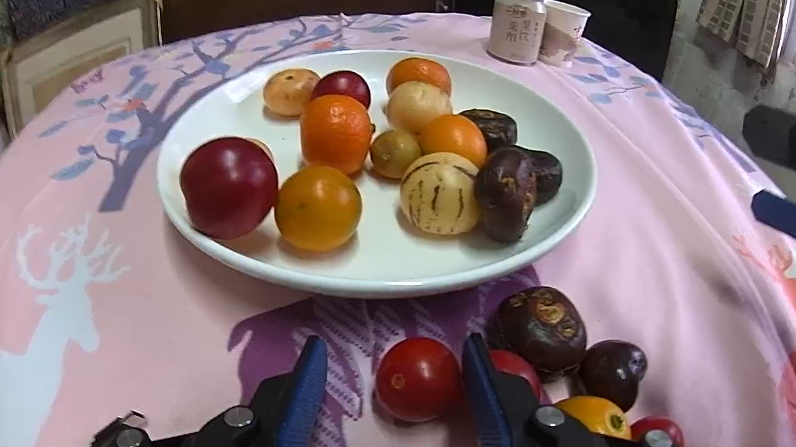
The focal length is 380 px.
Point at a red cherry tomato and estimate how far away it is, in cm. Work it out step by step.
Location: (418, 376)
Edges: (375, 386), (460, 373)
Size in the image = sqrt((460 - 375)^2 + (386 - 373)^2) = 86 px
Actual size: about 2.8 cm
Depth = focal length * actual size / size in the image = 380 * 2.8 / 86 = 12.4 cm
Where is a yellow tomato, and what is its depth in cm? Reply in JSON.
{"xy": [602, 417], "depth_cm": 9.6}
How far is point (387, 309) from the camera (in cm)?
16.2
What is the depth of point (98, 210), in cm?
19.2
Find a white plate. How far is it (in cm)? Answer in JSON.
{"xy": [391, 260], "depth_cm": 16.9}
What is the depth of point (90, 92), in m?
0.34
